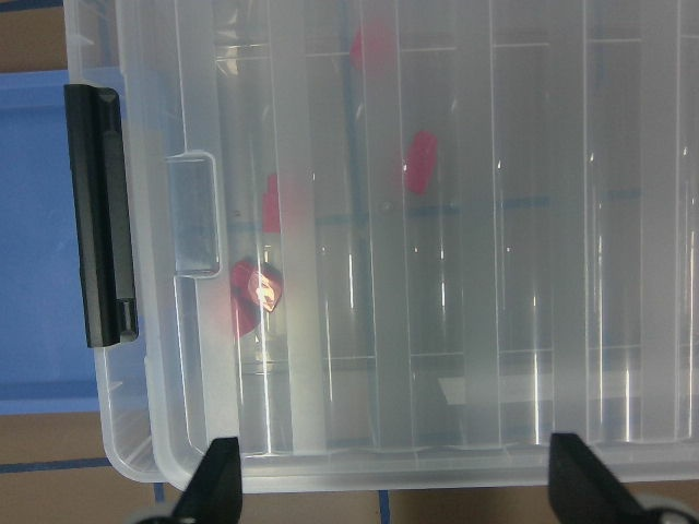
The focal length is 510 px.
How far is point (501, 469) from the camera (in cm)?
29.1
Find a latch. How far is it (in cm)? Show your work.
Position in the image: (102, 218)
Opposite edges: (90, 85), (112, 345)
Apparent size = √((112 − 90)² + (345 − 85)²) = 261 px
Actual size ≈ 17.0 cm
Distance = focal length × actual size / apparent size = 510 × 17.0 / 261 = 33.2 cm
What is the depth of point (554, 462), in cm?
14.4
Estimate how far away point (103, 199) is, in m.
0.335
